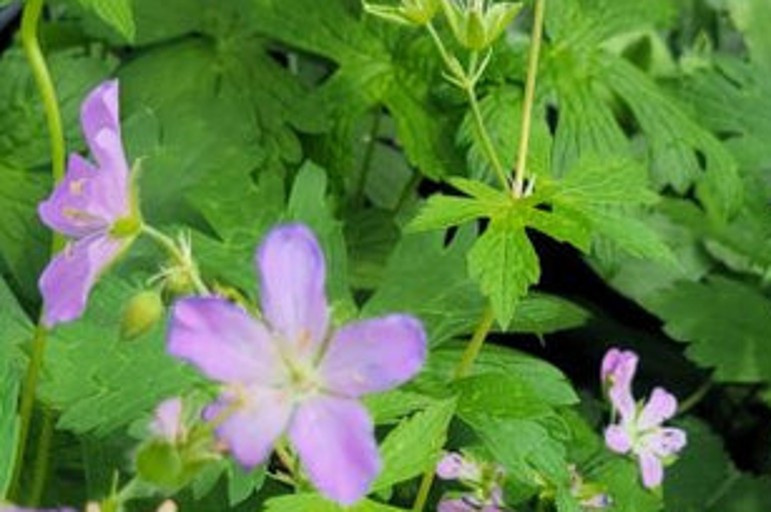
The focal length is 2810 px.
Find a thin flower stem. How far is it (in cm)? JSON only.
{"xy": [463, 367], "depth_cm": 43.7}
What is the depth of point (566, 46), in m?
0.501
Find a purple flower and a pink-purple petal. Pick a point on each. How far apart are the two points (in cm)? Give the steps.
Purple flower: pixel (297, 367), depth ≈ 35.2 cm
Pink-purple petal: pixel (295, 287), depth ≈ 35.1 cm
Difference in the image plane ≈ 1.0 cm
Depth difference = 35.2 − 35.1 = 0.1 cm
Straight-line distance = √(difference in the image plane² + depth difference²) = √(1.0² + 0.1²) = 1.0 cm
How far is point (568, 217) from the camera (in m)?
0.428
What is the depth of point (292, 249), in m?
0.352
